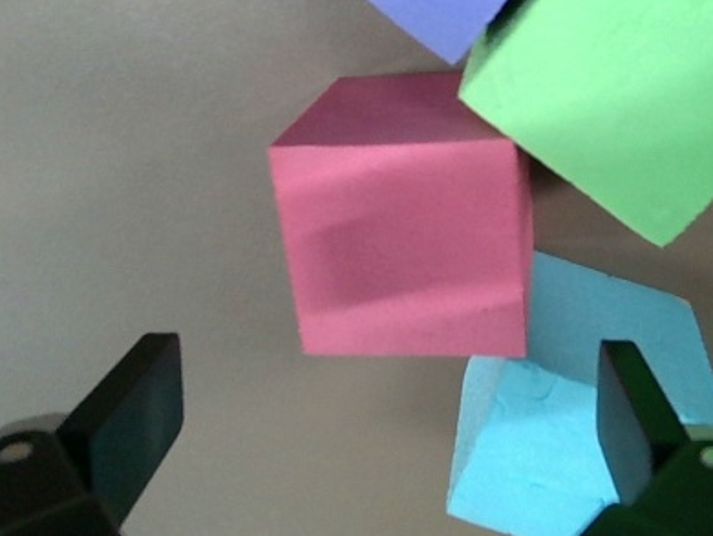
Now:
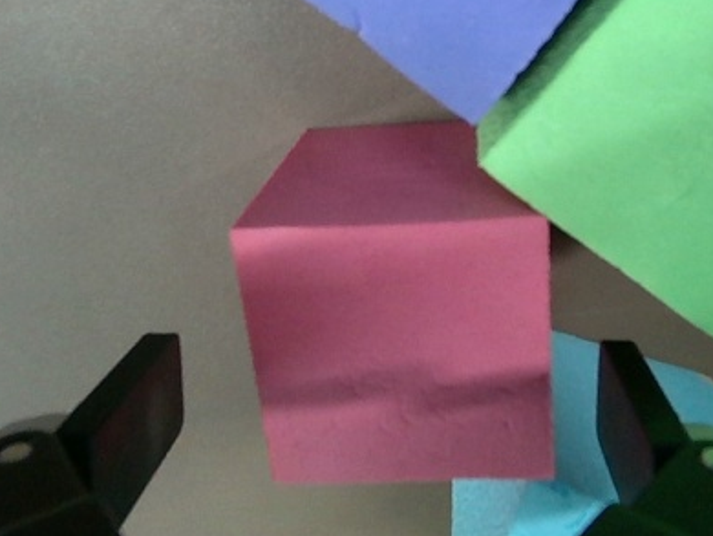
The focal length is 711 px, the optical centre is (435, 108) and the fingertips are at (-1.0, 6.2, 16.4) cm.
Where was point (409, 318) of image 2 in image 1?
[407, 221]
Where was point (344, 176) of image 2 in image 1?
[362, 111]
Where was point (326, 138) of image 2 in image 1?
[352, 84]
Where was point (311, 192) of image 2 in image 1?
[335, 123]
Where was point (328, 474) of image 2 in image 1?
[347, 348]
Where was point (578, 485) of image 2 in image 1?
[547, 365]
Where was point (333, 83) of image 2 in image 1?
[360, 39]
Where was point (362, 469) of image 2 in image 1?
[373, 344]
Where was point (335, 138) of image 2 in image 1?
[359, 84]
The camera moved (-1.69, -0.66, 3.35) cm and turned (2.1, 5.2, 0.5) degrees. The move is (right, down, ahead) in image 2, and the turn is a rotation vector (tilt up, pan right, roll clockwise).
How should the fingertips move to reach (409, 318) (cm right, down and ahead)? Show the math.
In image 1: (407, 221)
Lens distortion: small
With the camera's turn undone = (407, 221) rotated by (-2.1, -5.2, -0.5) degrees = (343, 249)
Shift in y = 249 - 318 = -69 px
Pixels from centre = 249 - 108 = 141 px
Depth = (focal length * move down - pixels from centre * move ahead) / shift = (711 * (-0.66) - 141 * 3.35) / (-69) = (-469.26 - 472.35) / (-69) = -941.61 / (-69) = 13.6 cm
Right of the camera = (x - centre x) * depth / focal length = (409 - 435) * 13.6 / 711 = -0.5 cm
Down from the camera = (y - centre y) * depth / focal length = (318 - 108) * 13.6 / 711 = 4.0 cm
Offset = (right, down, depth) - fingertips = (-0.5, 4.0, 13.6) - (-1.0, 6.2, 16.4) = (0.5, -2.2, -2.8) cm
Between the fingers? no
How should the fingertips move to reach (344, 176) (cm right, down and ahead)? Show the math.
In image 1: (362, 111)
Lens distortion: small
With the camera's turn undone = (362, 111) rotated by (-2.1, -5.2, -0.5) degrees = (296, 138)
Shift in x = 296 - 344 = -48 px
Pixels from centre = 296 - 435 = -139 px
Depth = (focal length * move right - pixels from centre * move ahead) / shift = (711 * (-1.69) - (-139) * 3.35) / (-48) = (-1201.59 - (-465.65)) / (-48) = -735.94 / (-48) = 15.3 cm
Right of the camera = (x - centre x) * depth / focal length = (344 - 435) * 15.3 / 711 = -2.0 cm
Down from the camera = (y - centre y) * depth / focal length = (176 - 108) * 15.3 / 711 = 1.5 cm
Offset = (right, down, depth) - fingertips = (-2.0, 1.5, 15.3) - (-1.0, 6.2, 16.4) = (-1.0, -4.7, -1.1) cm
Between the fingers? no
